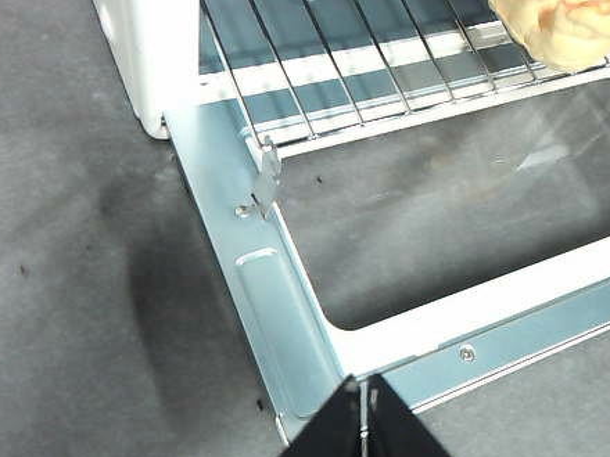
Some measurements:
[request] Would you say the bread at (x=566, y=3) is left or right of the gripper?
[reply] right
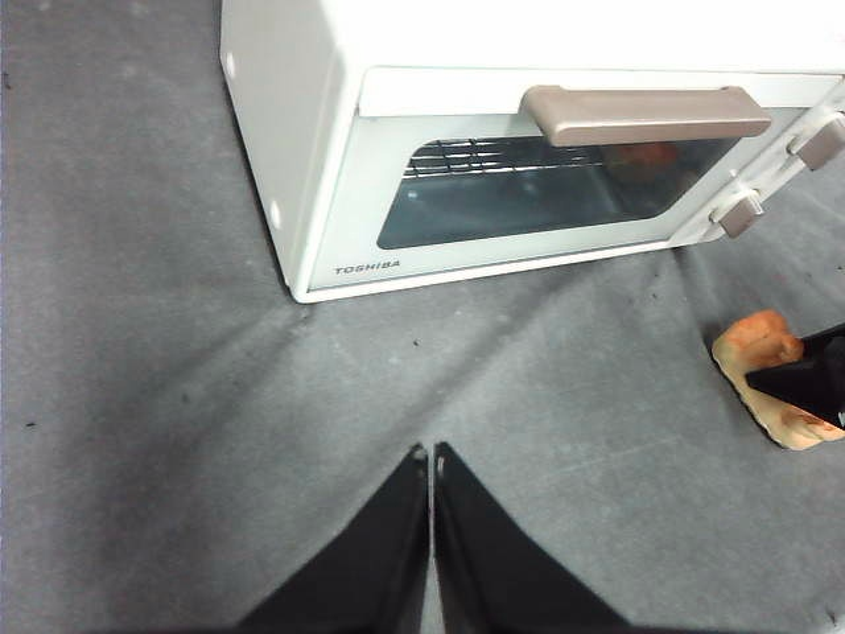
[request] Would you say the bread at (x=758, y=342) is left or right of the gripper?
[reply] right
